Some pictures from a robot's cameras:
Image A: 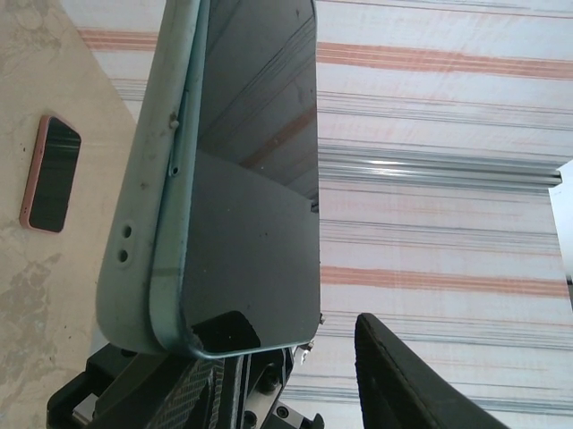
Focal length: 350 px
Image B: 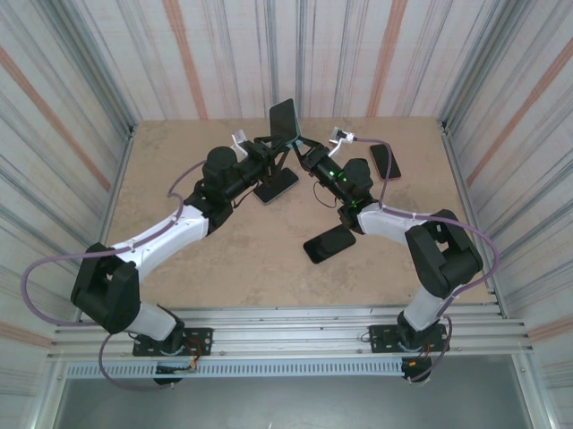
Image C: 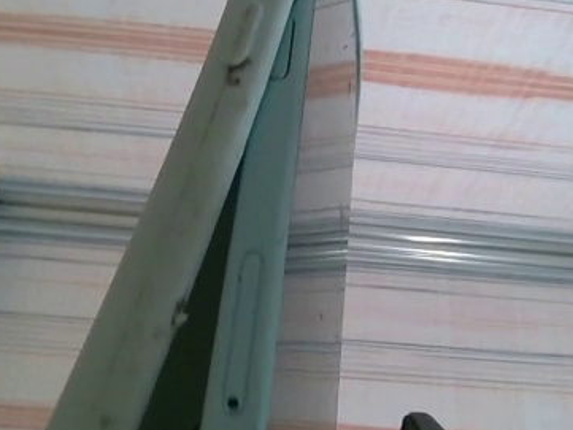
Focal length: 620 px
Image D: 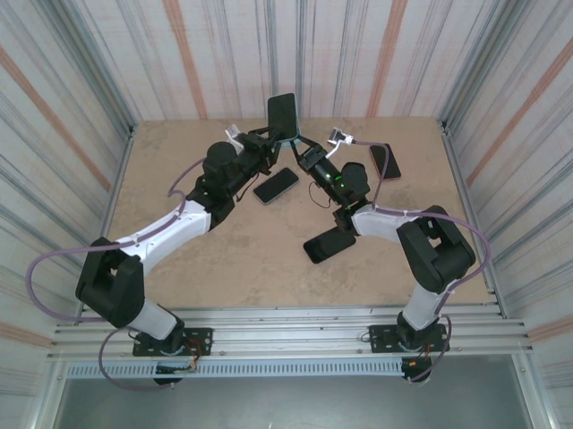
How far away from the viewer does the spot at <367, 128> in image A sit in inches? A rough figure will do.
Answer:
27
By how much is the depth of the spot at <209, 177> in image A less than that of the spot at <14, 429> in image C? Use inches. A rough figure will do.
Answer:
23
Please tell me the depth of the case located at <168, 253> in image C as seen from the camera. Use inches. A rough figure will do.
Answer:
3
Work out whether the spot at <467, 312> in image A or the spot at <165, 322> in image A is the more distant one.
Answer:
spot at <467, 312> in image A
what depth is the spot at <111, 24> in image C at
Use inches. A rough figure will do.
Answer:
21
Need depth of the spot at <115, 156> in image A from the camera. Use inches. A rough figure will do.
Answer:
25
